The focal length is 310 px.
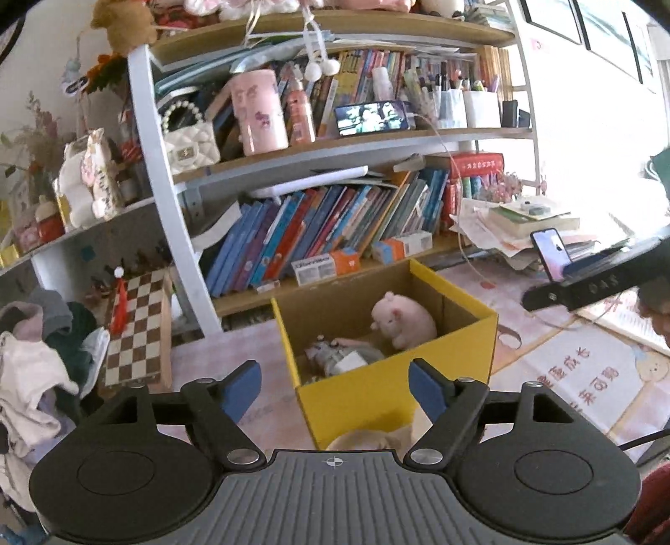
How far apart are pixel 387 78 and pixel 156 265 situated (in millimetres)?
664

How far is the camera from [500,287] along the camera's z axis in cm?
59.4

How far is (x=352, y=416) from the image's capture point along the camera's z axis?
1.020 feet

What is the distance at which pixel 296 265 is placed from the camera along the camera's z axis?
2.198 ft

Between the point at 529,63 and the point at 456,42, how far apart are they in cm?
21.5

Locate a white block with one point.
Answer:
(354, 360)

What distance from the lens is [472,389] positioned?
90mm

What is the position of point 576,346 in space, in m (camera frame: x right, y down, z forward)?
(0.384, 0.091, 0.386)

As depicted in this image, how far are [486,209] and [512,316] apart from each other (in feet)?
1.148

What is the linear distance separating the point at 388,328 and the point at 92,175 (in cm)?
56.8

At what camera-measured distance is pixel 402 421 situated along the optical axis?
13.40 inches

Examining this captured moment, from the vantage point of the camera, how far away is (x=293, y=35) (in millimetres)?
453

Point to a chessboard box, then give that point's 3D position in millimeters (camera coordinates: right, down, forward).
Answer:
[136,327], at (-372, 72, 496)

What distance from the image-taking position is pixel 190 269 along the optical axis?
556 millimetres

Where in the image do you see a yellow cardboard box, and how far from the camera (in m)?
(360,394), 0.301 m

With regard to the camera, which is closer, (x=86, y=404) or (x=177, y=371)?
(x=86, y=404)

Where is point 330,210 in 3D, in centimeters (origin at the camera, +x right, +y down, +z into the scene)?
(-1.2, -17.6, 68.6)

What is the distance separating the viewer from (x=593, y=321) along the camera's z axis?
417mm

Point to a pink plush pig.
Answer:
(404, 321)

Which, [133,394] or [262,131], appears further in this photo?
[262,131]

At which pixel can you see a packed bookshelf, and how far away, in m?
(327, 227), 0.697 m

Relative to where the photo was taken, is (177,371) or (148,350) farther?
(177,371)
